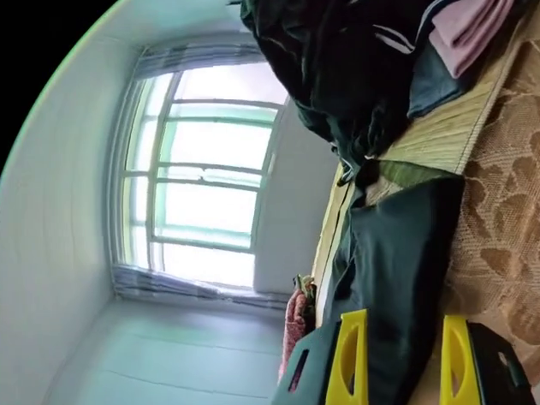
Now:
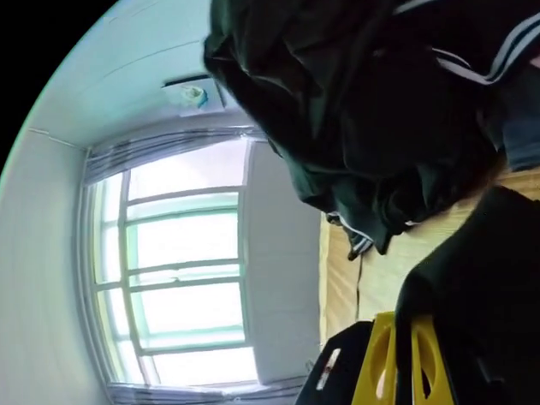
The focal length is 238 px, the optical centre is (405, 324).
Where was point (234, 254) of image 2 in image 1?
[259, 166]
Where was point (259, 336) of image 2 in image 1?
[263, 246]
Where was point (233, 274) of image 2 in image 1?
[253, 184]
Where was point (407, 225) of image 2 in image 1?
[365, 159]
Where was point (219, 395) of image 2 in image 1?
[214, 292]
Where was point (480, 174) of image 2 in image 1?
[403, 125]
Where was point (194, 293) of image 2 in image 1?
[215, 194]
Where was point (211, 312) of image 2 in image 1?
[225, 215]
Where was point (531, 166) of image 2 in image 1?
[417, 113]
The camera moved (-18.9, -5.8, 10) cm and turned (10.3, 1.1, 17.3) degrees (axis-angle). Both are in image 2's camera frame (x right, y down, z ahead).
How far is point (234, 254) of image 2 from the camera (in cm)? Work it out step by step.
Match in image 1: (259, 166)
Lens distortion: too large to triangulate
Depth: about 174.9 cm
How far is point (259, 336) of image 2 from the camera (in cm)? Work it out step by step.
Match in image 1: (263, 246)
Lens distortion: too large to triangulate
Depth: about 201.5 cm
